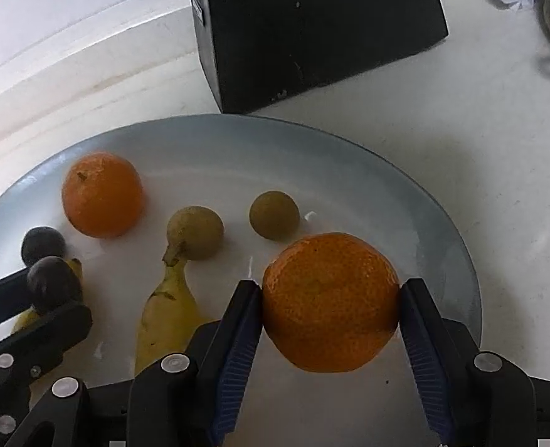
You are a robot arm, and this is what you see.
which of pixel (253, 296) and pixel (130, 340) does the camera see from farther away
Pixel (130, 340)
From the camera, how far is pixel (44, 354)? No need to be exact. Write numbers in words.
Twelve centimetres
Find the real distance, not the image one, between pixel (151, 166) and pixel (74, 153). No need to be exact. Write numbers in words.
Six centimetres
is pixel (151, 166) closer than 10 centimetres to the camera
No
